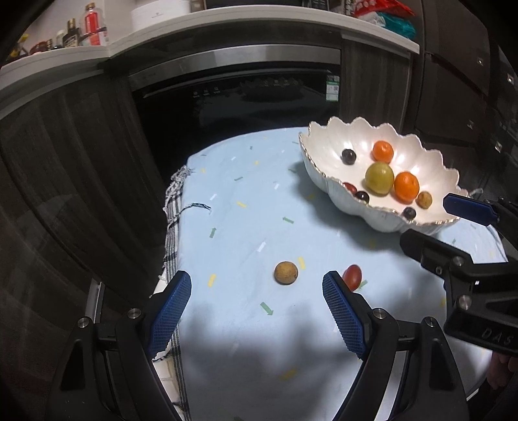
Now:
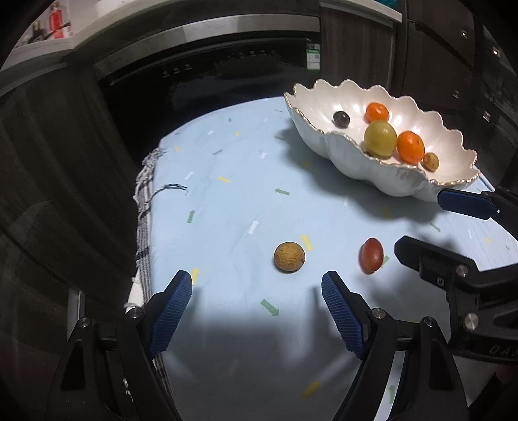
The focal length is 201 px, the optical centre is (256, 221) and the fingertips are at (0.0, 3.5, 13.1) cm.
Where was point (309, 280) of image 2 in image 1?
[299, 291]
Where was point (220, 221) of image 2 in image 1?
[235, 239]
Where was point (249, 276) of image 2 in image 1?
[253, 284]
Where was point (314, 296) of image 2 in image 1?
[302, 304]
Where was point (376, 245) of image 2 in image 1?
[356, 271]
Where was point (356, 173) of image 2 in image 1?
[349, 210]
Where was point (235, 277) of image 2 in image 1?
[243, 283]
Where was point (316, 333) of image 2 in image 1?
[300, 332]
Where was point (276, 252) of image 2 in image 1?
[276, 268]
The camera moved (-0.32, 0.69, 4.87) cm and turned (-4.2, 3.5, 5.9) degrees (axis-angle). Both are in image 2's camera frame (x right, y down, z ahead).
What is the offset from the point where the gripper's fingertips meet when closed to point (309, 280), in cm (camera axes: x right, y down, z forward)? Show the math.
Same point in image 1: (299, 291)
Lens distortion: small
With the camera's turn undone = (299, 291) rotated by (4.2, -3.5, -5.9) degrees = (292, 270)
Disparity in x = 292 - 309 = -17 px
Pixels from centre = 292 - 256 = 36 px
Depth = (focal length · move right - pixels from centre · move ahead) / disparity = (201 · (-0.32) - 36 · 4.87) / (-17) = (-64.32 - 175.32) / (-17) = -239.64 / (-17) = 14.1 cm
Right of the camera ≈ 3.9 cm
Down from the camera ≈ 4.4 cm
From the fingertips = (right, down, depth) - fingertips = (3.9, 4.4, 14.1) - (0.0, 3.5, 13.1) = (3.9, 0.9, 1.0) cm
Between the fingers? maybe
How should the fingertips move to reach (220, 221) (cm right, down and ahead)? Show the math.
Same point in image 1: (235, 239)
Lens distortion: small
With the camera's turn undone = (235, 239) rotated by (4.2, -3.5, -5.9) degrees = (224, 227)
Disparity in y = 227 - 221 = 6 px, too small to triangulate
Depth by eye ≈ 18.2 cm
Right of the camera = (x - centre x) · depth / focal length = (220 - 256) · 18.2 / 201 = -3.3 cm
Down from the camera = (y - centre y) · depth / focal length = (221 - 221) · 18.2 / 201 = 0.0 cm
From the fingertips = (right, down, depth) - fingertips = (-3.3, 0.0, 18.2) - (0.0, 3.5, 13.1) = (-3.3, -3.5, 5.1) cm
Between the fingers? no
